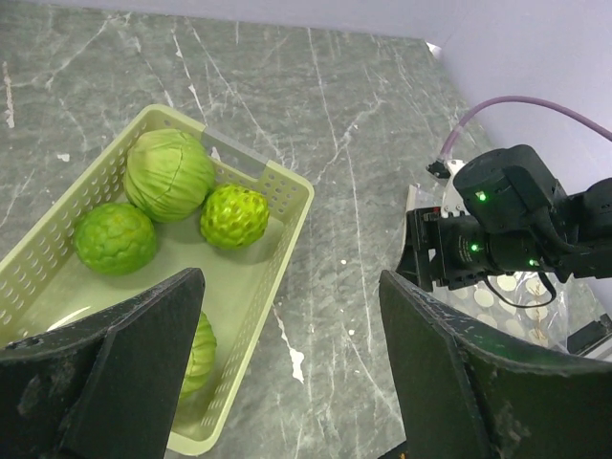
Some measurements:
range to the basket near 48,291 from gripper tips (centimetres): 33.0
